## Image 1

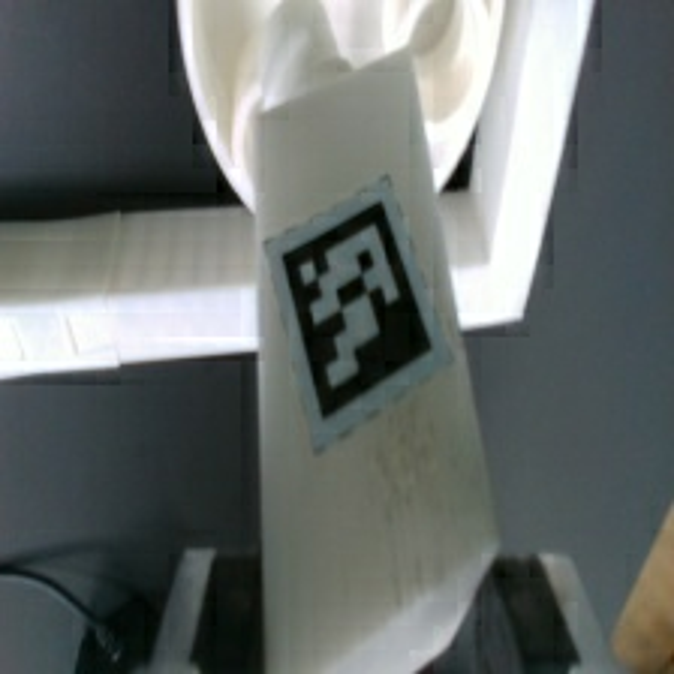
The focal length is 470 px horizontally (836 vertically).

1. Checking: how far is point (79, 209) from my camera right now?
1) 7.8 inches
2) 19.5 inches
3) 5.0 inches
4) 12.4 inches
1)
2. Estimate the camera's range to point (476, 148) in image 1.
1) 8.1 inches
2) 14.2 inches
1)
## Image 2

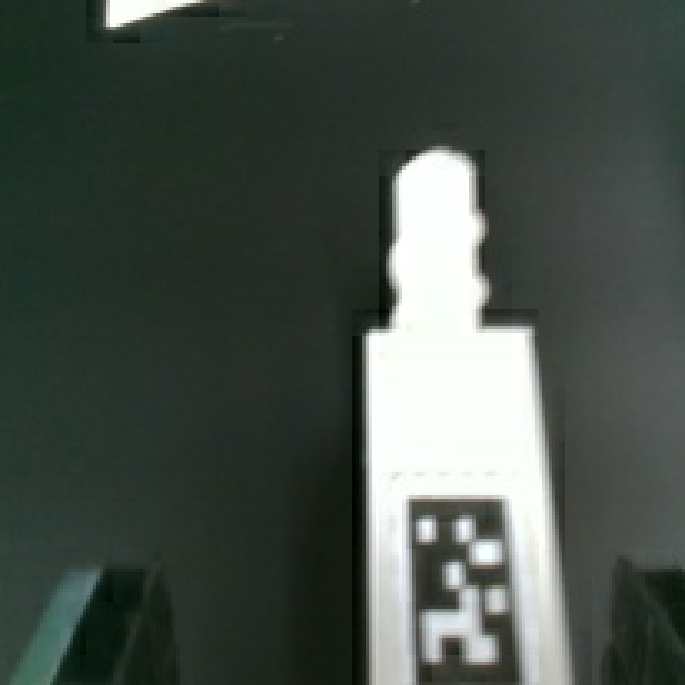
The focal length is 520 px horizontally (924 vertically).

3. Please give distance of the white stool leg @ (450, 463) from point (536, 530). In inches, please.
0.7 inches
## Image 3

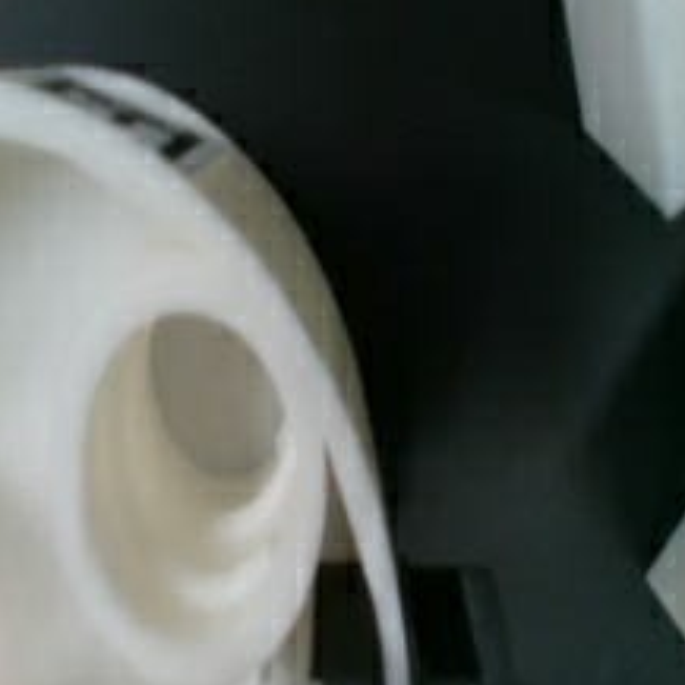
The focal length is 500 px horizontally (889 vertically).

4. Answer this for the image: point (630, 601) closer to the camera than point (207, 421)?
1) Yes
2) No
2)
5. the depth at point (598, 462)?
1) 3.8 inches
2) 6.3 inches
1)
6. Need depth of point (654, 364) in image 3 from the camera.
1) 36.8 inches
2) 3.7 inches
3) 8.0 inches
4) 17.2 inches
2)
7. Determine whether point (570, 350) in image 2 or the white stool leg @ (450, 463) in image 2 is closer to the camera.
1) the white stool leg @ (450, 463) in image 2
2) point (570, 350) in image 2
1)
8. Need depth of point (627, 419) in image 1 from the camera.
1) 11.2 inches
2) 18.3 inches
1)
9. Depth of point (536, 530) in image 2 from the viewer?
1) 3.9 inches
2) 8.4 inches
1)
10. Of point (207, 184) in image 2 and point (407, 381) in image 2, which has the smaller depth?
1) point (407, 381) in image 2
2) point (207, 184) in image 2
1)
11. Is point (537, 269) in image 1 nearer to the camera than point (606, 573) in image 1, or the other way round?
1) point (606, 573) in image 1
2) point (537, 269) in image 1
2)
